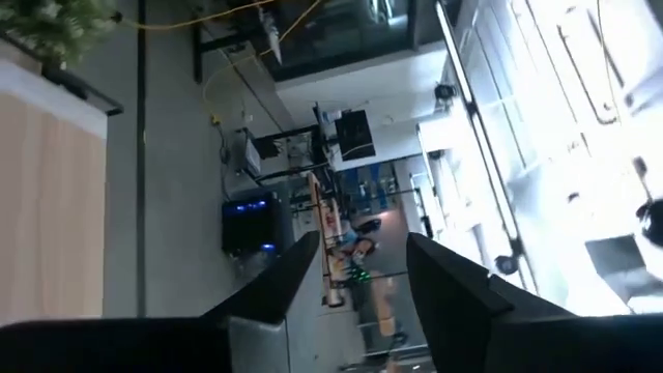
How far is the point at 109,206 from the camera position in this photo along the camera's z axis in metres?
1.77

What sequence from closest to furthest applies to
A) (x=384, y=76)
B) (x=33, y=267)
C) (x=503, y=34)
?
1. (x=33, y=267)
2. (x=503, y=34)
3. (x=384, y=76)

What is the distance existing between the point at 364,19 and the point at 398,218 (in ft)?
9.35

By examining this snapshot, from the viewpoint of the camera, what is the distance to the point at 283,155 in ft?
12.88

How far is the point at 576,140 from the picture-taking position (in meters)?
2.83

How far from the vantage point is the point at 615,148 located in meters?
2.48

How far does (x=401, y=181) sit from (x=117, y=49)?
360.9cm

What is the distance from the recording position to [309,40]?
4.95m

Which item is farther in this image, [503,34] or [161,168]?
[503,34]

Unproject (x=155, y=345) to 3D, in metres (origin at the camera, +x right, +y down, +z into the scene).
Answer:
(-0.019, 0.017, 0.035)

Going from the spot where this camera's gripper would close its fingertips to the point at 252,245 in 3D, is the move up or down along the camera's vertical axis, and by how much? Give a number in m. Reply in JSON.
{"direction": "down", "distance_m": 0.476}

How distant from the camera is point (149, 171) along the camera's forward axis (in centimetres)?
214.8

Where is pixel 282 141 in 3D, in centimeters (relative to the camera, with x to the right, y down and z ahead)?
(-63.4, -51.2, 382.5)

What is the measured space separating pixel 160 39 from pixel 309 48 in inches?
111.09

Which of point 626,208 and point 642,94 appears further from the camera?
point 626,208

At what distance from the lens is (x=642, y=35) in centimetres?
216.7

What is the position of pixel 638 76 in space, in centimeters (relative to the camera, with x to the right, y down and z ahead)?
(202.2, -74.1, 223.2)

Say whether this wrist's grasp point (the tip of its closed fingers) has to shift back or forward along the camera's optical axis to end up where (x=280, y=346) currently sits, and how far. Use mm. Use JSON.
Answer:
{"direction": "back", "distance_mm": 54}

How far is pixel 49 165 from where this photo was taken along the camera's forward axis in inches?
17.20

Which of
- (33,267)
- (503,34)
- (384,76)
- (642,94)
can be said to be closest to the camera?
(33,267)

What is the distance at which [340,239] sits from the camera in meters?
3.17

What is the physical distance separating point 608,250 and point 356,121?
7.881 feet

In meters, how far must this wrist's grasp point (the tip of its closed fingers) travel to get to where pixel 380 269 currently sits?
4.27

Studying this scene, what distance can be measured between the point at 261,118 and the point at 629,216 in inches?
154.41

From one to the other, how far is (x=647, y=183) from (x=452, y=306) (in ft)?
9.98

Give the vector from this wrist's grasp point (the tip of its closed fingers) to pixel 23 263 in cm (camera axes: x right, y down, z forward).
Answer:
(-37.2, 7.0, 27.1)
